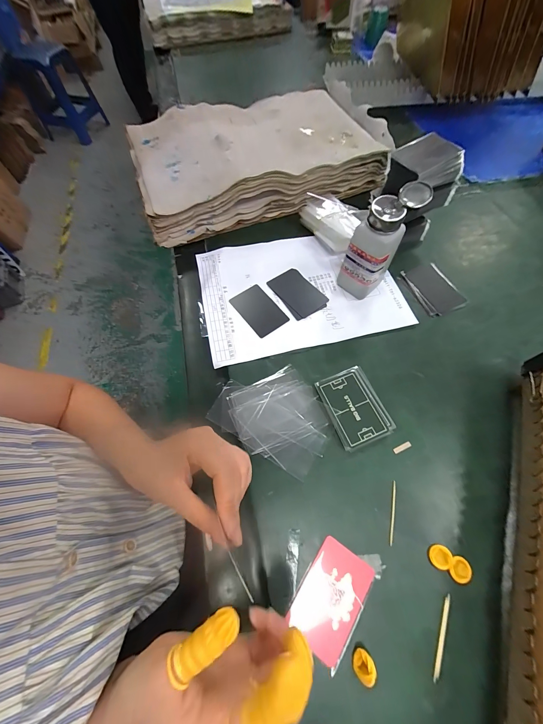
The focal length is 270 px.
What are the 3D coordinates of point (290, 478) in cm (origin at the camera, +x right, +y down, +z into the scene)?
(2.2, 13.1, 30.2)

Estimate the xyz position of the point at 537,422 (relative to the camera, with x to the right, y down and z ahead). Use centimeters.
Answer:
(28.5, 6.5, 28.7)

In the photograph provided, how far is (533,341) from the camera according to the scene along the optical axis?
37.7cm

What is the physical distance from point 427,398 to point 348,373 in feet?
0.331

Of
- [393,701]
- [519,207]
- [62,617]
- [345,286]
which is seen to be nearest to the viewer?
[62,617]

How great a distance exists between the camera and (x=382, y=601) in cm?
25.7

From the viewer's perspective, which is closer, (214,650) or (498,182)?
(214,650)

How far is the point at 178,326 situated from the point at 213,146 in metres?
1.003

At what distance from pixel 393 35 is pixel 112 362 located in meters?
1.519

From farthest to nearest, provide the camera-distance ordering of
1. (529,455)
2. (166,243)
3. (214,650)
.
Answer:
(166,243) > (529,455) > (214,650)

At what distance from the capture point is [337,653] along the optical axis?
0.239 metres

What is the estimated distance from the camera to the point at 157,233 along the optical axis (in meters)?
0.435

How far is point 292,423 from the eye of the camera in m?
0.328

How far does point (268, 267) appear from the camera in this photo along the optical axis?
1.430 feet

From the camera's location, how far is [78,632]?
0.665 ft

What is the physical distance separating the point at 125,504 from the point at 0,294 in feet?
5.116

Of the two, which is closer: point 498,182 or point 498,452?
point 498,452

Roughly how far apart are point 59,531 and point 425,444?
371mm

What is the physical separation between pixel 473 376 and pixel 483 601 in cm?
23.8

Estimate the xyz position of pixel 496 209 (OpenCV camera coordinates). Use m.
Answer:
(0.416, -0.283, 0.498)

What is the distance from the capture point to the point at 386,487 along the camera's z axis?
29.7 cm

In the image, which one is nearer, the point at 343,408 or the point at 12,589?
the point at 12,589

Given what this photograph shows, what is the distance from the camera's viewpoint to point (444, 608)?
25.3 cm
